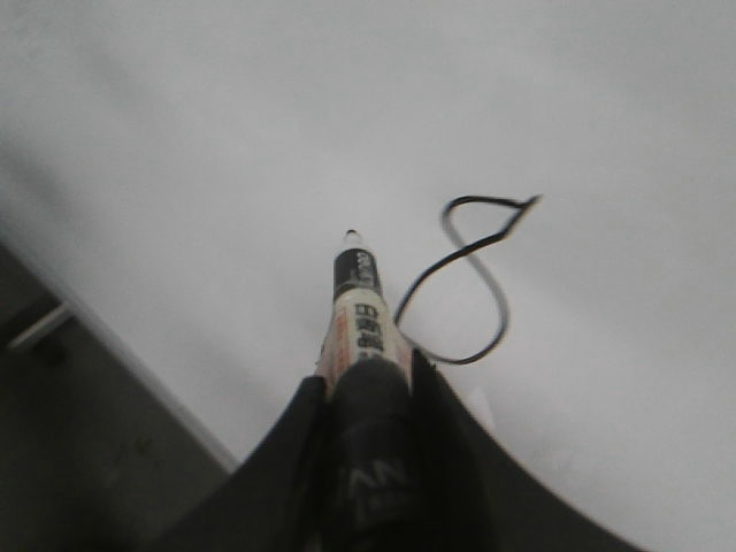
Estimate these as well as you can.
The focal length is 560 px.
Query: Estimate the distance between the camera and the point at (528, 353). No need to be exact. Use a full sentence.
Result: The camera is separated from the point at (528, 353) by 27 cm.
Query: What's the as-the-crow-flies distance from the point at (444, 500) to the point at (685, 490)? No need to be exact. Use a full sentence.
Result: Between the point at (444, 500) and the point at (685, 490), the distance is 22 cm.
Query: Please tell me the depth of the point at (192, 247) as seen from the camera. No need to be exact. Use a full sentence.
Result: The estimated depth of the point at (192, 247) from the camera is 40 cm.
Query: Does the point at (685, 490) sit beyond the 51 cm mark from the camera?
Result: No
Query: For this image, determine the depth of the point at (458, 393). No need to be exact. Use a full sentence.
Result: The image puts the point at (458, 393) at a depth of 30 cm.
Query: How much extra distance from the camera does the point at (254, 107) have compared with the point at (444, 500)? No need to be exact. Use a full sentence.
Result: With the point at (444, 500) set to zero depth, the point at (254, 107) sits at 25 cm.
